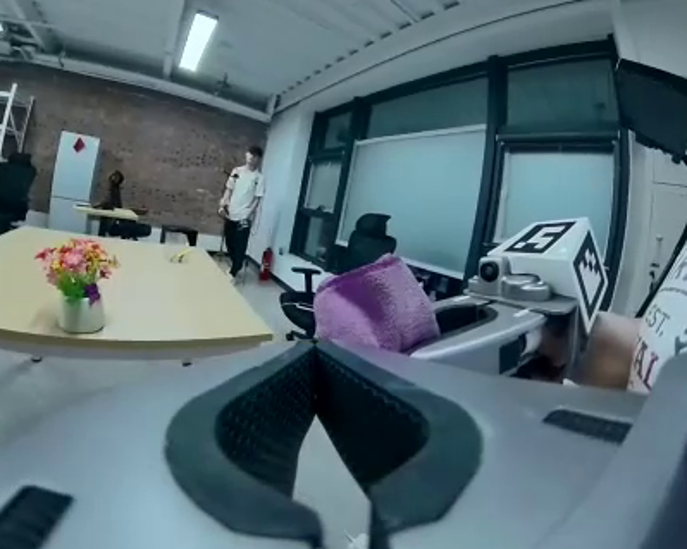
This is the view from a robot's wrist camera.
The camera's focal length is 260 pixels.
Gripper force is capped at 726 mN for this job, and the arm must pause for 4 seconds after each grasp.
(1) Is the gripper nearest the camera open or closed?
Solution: The gripper is closed, with the tips of its jaws touching.
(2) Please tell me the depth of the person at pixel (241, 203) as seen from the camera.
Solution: approx. 9.4 ft
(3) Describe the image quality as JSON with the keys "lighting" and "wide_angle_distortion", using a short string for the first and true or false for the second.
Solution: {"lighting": "indoor, with a ceiling light on", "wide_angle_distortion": true}
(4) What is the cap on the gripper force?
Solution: 726 mN
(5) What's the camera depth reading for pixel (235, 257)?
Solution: approx. 10.3 ft
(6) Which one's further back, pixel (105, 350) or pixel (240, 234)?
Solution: pixel (240, 234)
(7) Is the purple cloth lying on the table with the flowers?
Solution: No, it isn't.
